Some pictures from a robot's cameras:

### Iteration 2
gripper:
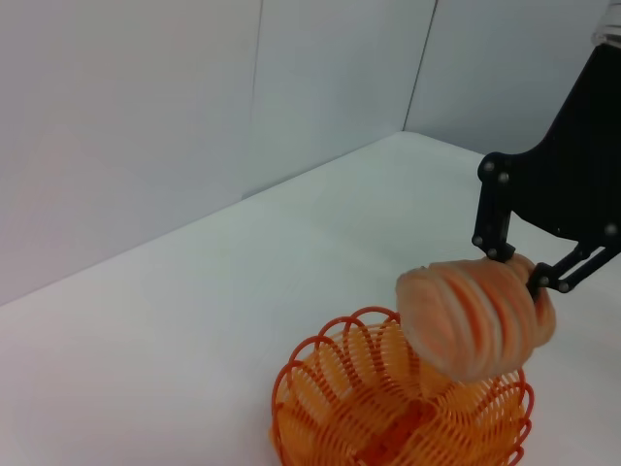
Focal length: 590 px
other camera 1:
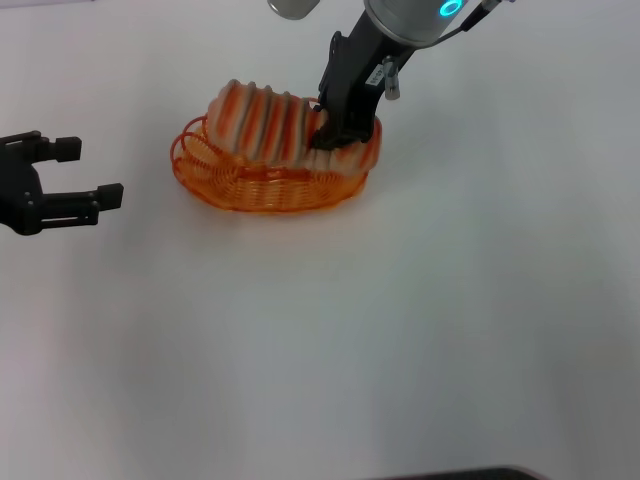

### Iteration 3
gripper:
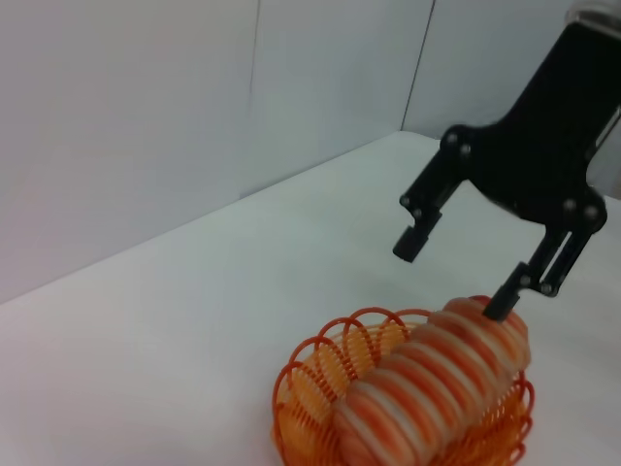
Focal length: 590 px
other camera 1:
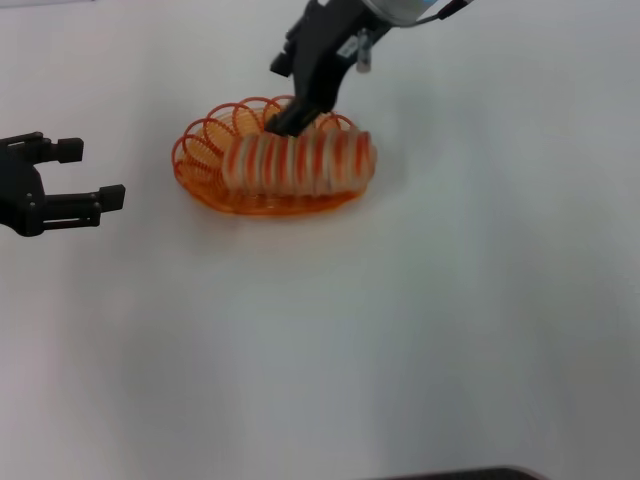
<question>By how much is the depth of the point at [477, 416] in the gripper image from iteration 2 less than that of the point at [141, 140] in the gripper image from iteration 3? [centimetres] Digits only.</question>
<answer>10.3</answer>
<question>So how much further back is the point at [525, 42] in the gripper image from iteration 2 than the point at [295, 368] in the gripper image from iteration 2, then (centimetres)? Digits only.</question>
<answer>43.8</answer>
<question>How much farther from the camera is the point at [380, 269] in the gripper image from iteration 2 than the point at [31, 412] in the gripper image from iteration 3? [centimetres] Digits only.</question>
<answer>19.4</answer>
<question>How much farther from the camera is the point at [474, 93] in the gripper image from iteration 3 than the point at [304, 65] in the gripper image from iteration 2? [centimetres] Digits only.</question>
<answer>22.2</answer>
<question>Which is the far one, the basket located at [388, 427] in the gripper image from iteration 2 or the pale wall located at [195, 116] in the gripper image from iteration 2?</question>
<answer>pale wall</answer>
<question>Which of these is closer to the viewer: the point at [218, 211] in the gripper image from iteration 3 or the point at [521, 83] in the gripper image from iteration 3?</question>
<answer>point at [218, 211] in the gripper image from iteration 3</answer>
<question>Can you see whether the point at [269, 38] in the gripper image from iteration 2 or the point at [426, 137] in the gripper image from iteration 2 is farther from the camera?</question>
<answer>point at [426, 137] in the gripper image from iteration 2</answer>
